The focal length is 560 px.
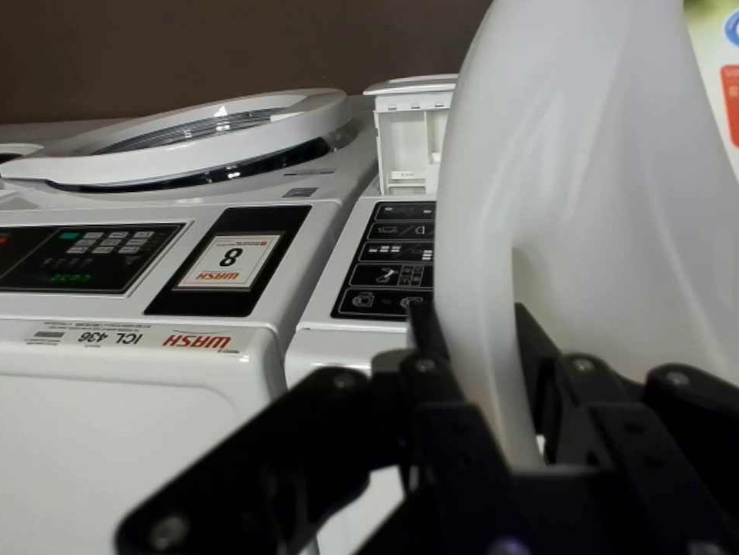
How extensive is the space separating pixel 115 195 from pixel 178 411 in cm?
40.8

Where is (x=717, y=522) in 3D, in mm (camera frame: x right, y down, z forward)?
(45, 32, 74)

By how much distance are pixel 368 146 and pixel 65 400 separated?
21.00 inches

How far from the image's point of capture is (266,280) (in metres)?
0.527

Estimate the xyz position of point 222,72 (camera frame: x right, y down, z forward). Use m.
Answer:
(-0.396, -0.552, 1.521)

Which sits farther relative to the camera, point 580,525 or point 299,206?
point 299,206

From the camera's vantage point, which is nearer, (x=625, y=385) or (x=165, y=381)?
(x=625, y=385)

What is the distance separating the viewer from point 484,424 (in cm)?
9.9

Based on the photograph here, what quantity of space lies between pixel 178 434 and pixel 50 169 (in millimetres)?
555

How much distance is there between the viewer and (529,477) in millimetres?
95

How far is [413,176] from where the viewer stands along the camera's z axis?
2.127ft

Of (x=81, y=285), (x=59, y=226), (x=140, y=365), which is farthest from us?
(x=59, y=226)

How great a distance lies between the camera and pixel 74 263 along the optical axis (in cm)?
60.6

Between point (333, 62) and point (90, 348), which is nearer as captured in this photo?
point (90, 348)

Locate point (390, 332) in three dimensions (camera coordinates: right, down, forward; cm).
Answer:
(1.7, 4.3, 44.4)

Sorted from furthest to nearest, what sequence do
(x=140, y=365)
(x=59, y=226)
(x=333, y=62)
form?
1. (x=333, y=62)
2. (x=59, y=226)
3. (x=140, y=365)

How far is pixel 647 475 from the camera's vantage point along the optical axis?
3.37 inches

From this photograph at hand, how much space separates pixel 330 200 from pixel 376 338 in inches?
9.84

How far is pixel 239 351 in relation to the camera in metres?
0.451

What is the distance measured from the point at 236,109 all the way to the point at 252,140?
0.411 metres

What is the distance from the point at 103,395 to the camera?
506 mm

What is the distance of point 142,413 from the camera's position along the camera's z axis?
50.4 centimetres

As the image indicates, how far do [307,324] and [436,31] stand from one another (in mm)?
1085
